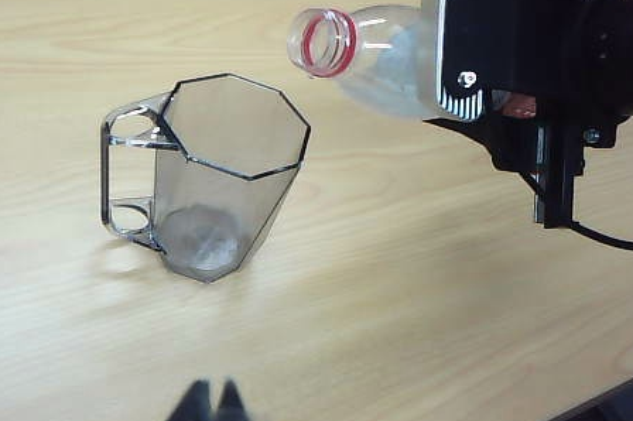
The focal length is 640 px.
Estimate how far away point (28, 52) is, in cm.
48.9
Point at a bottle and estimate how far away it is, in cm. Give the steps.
Location: (372, 50)
Opposite edges: (360, 11), (364, 105)
Apparent span = √((364 − 360)² + (105 − 11)²) = 94 px
Real span ≈ 4.8 cm
Distance from the camera = focal length × real span / apparent span = 640 × 4.8 / 94 = 32.7 cm
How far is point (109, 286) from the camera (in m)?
0.366
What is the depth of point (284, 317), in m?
0.381
